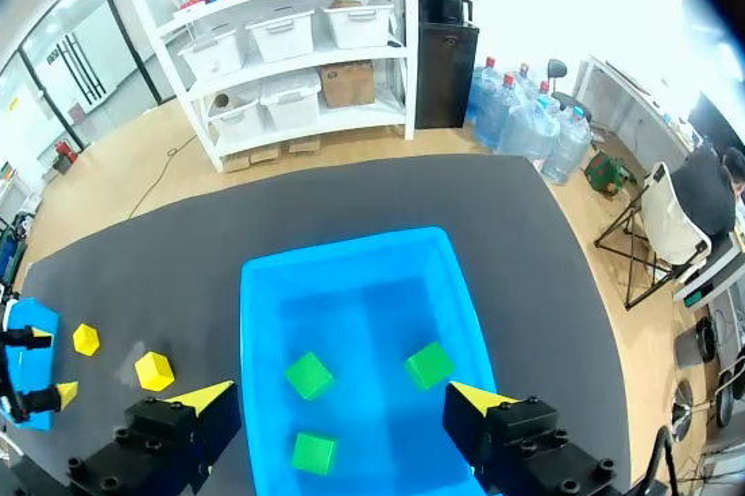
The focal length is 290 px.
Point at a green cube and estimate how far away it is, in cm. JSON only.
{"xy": [308, 374], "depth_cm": 21.8}
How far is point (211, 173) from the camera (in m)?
1.47
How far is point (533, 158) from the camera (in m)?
1.08
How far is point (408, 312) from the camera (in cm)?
26.5
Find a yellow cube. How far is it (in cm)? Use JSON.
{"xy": [155, 374], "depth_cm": 23.2}
